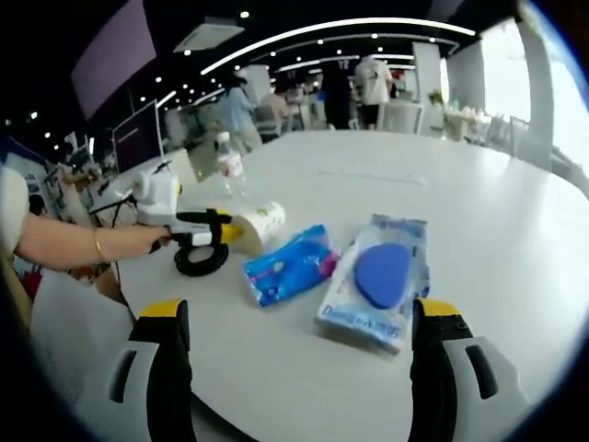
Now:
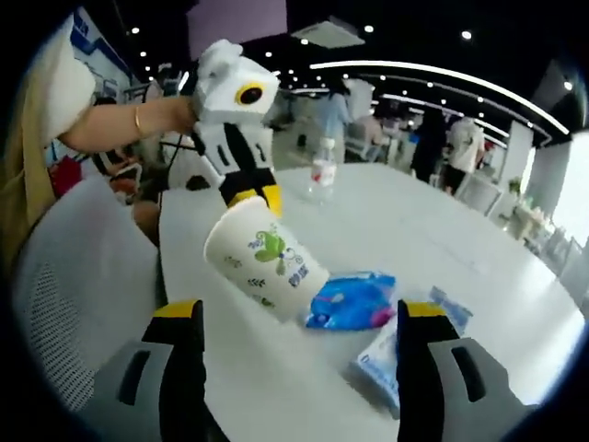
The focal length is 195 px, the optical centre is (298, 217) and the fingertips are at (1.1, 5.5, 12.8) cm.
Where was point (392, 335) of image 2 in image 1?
[346, 277]
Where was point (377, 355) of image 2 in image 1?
[339, 301]
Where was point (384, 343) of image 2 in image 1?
[341, 287]
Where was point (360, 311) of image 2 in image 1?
[303, 269]
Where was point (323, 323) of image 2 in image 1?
[274, 296]
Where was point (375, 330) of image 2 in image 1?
[326, 280]
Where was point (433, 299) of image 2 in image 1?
[377, 226]
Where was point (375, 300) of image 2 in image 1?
[314, 253]
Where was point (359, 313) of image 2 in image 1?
[303, 271]
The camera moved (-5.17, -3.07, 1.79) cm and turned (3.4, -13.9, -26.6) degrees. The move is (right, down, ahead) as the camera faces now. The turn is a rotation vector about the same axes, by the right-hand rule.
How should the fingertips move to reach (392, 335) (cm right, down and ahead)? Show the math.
Same point in image 1: (346, 277)
Lens distortion: too large to triangulate
Estimated depth: about 19.6 cm
Right of the camera: about 12.1 cm
Down from the camera: about 15.3 cm
Offset = (right, down, depth) - fingertips = (12.1, 15.3, 19.6) - (1.1, 5.5, 12.8) = (11.0, 9.8, 6.8) cm
Between the fingers? no
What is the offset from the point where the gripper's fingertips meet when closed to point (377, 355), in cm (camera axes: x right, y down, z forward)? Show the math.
Same point in image 1: (339, 301)
Lens distortion: too large to triangulate
Estimated depth: about 17.1 cm
Right of the camera: about 9.3 cm
Down from the camera: about 16.2 cm
Offset = (right, down, depth) - fingertips = (9.3, 16.2, 17.1) - (1.1, 5.5, 12.8) = (8.2, 10.7, 4.3) cm
Between the fingers? no
